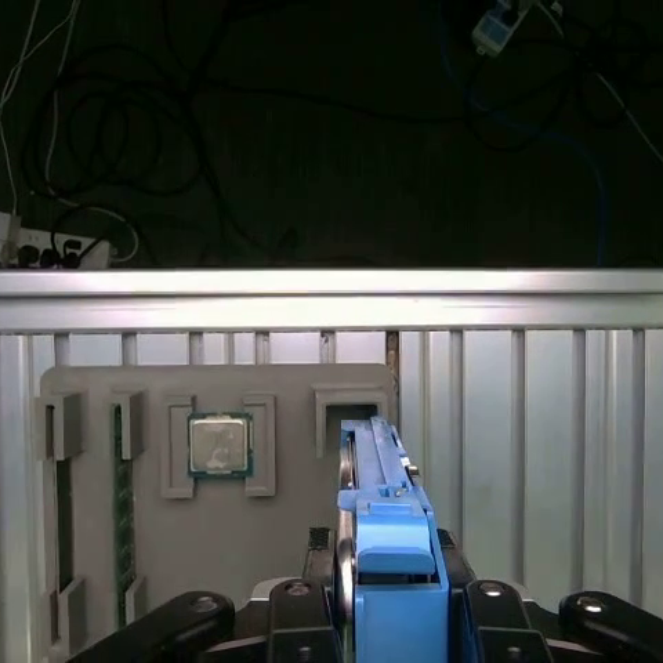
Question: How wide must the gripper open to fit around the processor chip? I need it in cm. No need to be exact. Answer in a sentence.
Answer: I'd put it at 4 centimetres.

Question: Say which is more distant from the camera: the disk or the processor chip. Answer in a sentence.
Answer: The processor chip lies farther out.

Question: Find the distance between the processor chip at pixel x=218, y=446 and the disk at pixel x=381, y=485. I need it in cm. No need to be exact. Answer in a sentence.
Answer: My estimate is 18 centimetres.

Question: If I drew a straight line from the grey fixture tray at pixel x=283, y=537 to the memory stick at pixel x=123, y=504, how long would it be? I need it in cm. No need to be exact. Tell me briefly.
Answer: Approximately 9 centimetres.

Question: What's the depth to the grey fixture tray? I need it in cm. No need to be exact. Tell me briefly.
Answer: Roughly 32 centimetres from the viewpoint.

